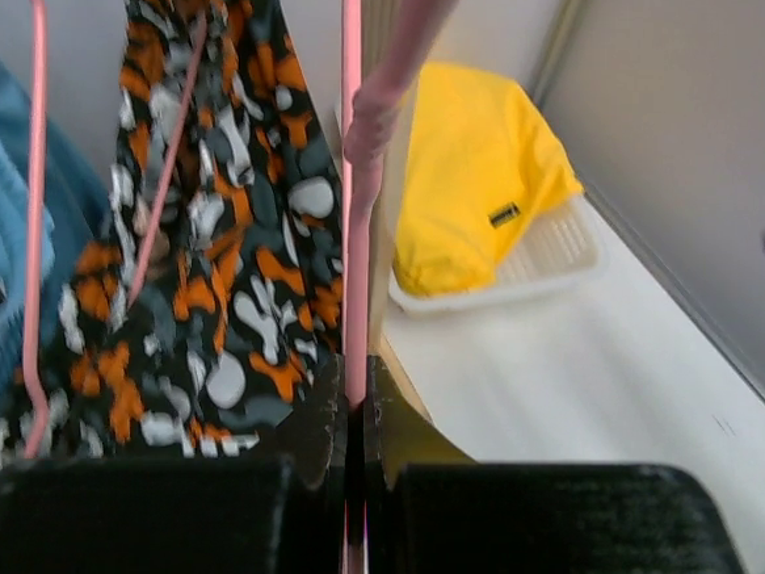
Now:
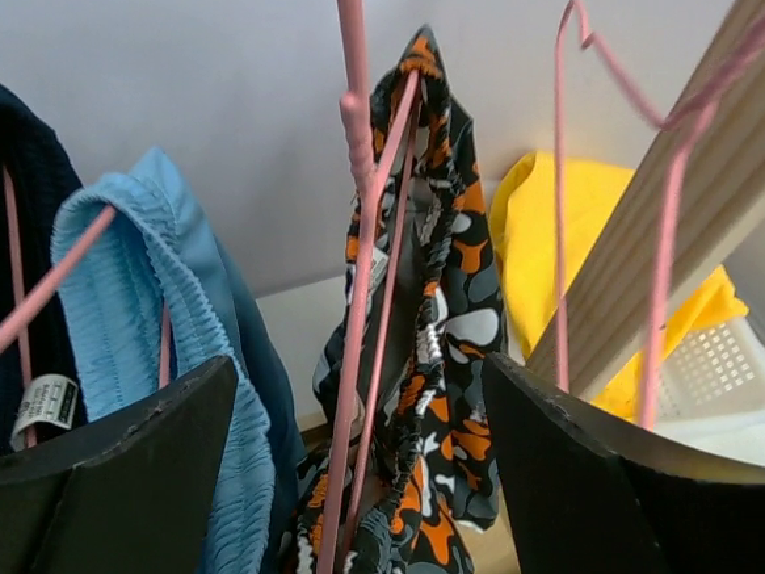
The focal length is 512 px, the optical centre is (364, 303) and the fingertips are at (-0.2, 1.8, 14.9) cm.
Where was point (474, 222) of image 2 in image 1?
[295, 99]
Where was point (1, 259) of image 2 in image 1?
out of view
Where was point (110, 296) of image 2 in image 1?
out of view
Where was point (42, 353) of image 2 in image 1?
out of view
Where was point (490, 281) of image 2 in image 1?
[320, 156]
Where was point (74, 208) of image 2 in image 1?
out of view
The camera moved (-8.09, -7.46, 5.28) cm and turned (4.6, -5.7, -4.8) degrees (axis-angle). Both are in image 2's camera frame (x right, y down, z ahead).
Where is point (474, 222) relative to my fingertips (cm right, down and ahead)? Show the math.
Match in image 1: (295, 99)
Lens distortion: small
Without the rotation = (295, 99) rotated by (-4.6, 5.7, 4.8) degrees = (362, 144)
Parallax in x = 362 - 474 = -112 px
Pixels from centre = 362 - 364 = -2 px
Depth = (focal length × move right - pixels from centre × move ahead) / parallax = (512 × (-8.09) - (-2) × 5.28) / (-112) = (-4142.08 - (-10.56)) / (-112) = -4131.52 / (-112) = 36.9 cm
Right of the camera = (x - centre x) × depth / focal length = (474 - 364) × 36.9 / 512 = 7.9 cm
Down from the camera = (y - centre y) × depth / focal length = (222 - 303) × 36.9 / 512 = -5.8 cm
From the fingertips = (right, down, depth) - fingertips = (7.9, -5.8, 36.9) - (-0.2, 1.8, 14.9) = (8.1, -7.6, 22.0) cm
Between the fingers? no
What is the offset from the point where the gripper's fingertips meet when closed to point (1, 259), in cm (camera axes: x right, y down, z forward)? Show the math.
Match in image 1: out of view, so can't triangulate
Depth ≈ 24.5 cm
Right of the camera ≈ -17.6 cm
Down from the camera ≈ -2.1 cm
From the fingertips = (right, down, depth) - fingertips = (-17.6, -2.1, 24.5) - (-0.2, 1.8, 14.9) = (-17.4, -3.9, 9.6) cm
Between the fingers? no
